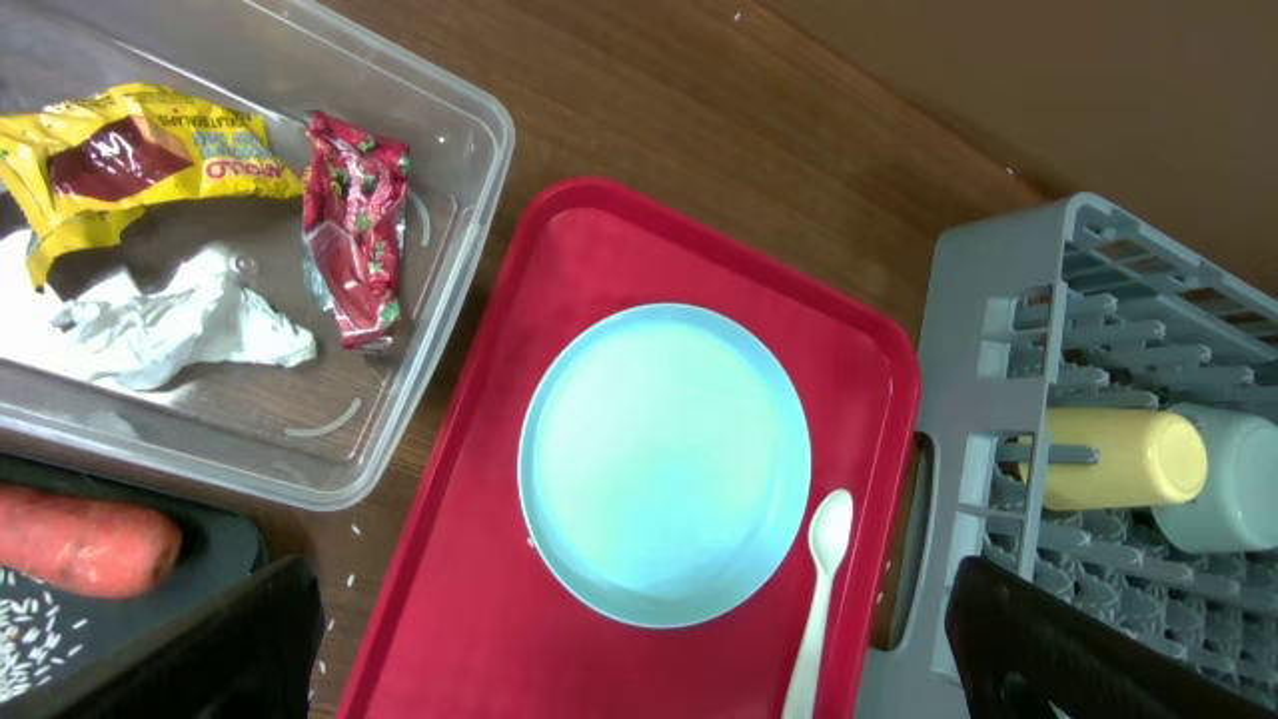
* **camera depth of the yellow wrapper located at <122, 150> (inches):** 11
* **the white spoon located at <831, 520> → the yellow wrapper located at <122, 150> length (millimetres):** 422
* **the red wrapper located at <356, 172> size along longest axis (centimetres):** 11
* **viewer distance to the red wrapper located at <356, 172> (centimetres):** 33
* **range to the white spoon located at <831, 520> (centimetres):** 42
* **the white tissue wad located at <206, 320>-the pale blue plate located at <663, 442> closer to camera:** white tissue wad
